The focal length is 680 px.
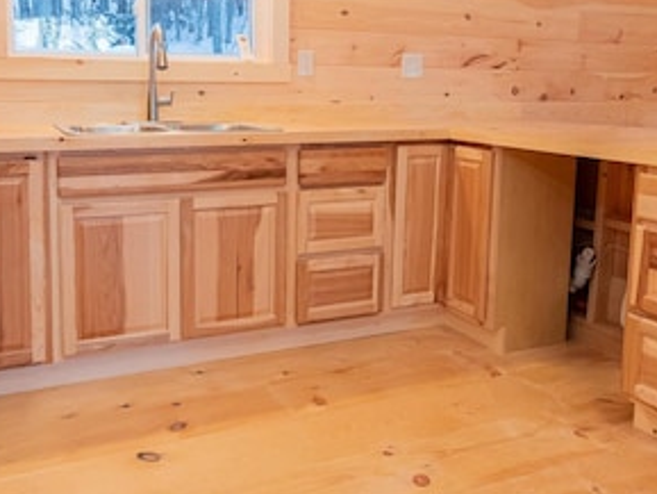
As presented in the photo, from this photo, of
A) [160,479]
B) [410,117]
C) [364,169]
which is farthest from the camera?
[410,117]

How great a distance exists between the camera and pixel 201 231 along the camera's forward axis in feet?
7.77

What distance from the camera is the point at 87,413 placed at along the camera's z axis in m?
2.18

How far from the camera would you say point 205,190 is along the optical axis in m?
2.34

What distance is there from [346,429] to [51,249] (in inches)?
42.2

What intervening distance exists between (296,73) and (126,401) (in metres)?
1.53

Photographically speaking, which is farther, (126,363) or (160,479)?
(126,363)

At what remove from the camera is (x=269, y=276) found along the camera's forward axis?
255 centimetres

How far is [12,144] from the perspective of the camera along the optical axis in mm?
1926

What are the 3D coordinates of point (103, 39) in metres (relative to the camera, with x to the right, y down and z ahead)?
(-0.92, -0.84, 2.62)

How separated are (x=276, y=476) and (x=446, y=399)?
0.73 metres

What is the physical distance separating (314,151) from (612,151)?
98cm

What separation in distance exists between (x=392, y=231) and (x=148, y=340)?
40.6 inches

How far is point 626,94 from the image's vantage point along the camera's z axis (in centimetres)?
391

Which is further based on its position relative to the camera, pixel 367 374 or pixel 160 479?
pixel 367 374

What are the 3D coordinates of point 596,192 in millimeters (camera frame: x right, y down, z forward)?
(1071, -236, 2875)

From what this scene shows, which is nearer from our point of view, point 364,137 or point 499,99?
point 364,137

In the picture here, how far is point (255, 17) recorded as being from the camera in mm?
2892

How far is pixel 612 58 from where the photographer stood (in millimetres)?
3811

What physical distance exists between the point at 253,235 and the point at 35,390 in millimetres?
907

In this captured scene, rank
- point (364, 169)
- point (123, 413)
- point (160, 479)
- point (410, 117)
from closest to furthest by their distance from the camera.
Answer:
point (160, 479), point (123, 413), point (364, 169), point (410, 117)

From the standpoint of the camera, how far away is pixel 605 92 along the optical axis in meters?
3.85

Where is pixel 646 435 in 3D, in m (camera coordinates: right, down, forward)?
(0.94, 0.55, 2.24)
